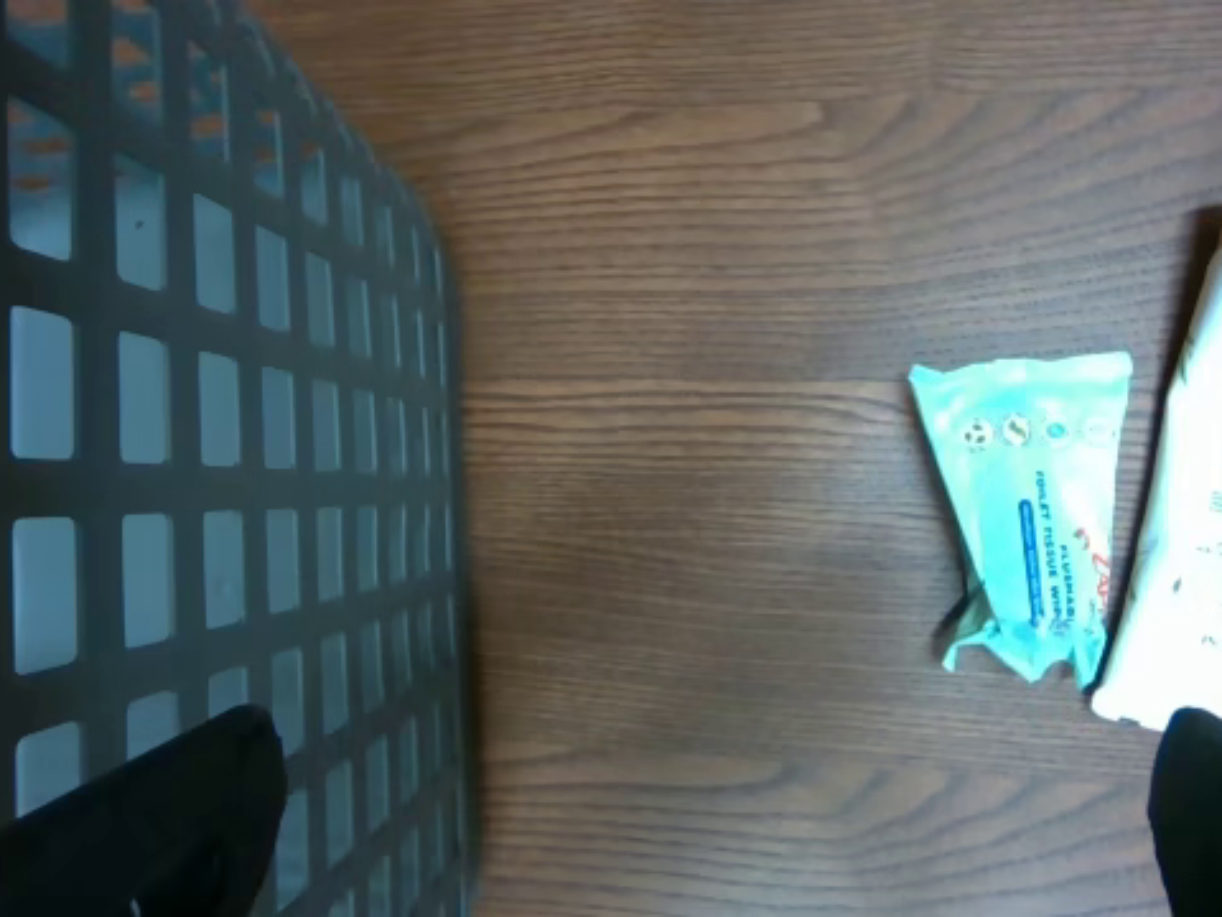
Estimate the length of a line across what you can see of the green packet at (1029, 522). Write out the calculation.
Actual span ≈ 12.1 cm
Endpoints: (1019, 361), (1039, 676)
Apparent span = √((1039 − 1019)² + (676 − 361)²) = 316 px
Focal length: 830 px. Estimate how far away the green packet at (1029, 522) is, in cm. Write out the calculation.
Depth = focal length × actual span ÷ apparent span = 830 × 12.1 ÷ 316 = 31.8 cm
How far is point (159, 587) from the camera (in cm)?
16.5
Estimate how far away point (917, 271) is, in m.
0.351
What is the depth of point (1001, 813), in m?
0.340
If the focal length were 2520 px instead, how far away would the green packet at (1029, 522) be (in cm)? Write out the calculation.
Depth = focal length × actual span ÷ apparent span = 2520 × 12.1 ÷ 316 = 96.5 cm
